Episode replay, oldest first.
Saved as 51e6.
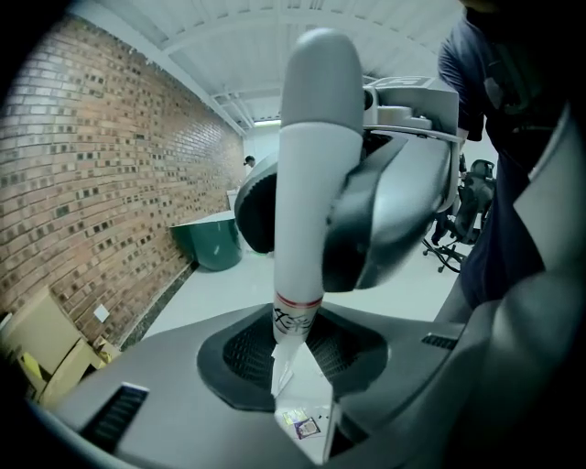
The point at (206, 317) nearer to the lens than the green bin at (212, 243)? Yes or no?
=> yes
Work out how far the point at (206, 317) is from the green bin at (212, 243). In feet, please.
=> approximately 2.2 feet
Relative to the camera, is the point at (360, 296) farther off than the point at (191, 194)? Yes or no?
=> no
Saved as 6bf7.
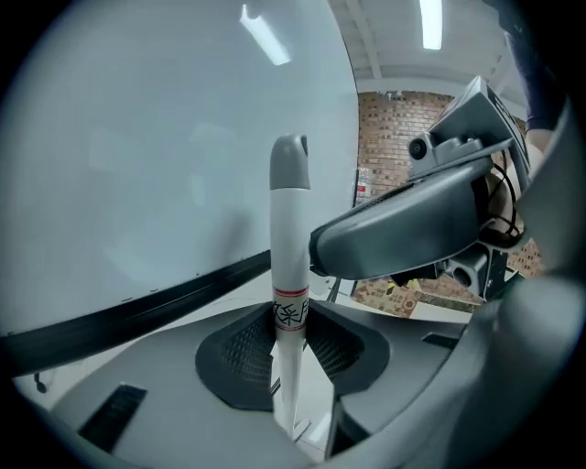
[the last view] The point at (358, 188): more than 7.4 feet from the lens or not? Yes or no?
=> no
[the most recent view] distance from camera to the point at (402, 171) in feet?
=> approximately 3.8 feet
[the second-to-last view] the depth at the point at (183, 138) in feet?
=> approximately 4.2 feet
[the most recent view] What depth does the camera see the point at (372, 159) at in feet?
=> approximately 4.3 feet
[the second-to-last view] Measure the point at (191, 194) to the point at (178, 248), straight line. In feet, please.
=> approximately 2.4 feet
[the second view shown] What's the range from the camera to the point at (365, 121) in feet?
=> approximately 4.2 feet
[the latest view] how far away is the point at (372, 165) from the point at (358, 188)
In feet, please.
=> approximately 1.5 feet
